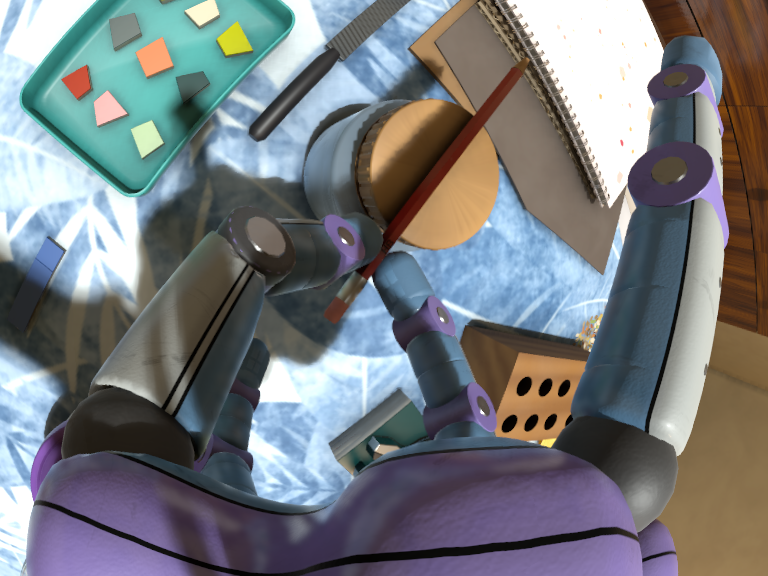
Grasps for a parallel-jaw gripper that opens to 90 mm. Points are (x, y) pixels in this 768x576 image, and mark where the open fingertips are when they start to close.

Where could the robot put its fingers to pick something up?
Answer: [[126, 79], [187, 51]]

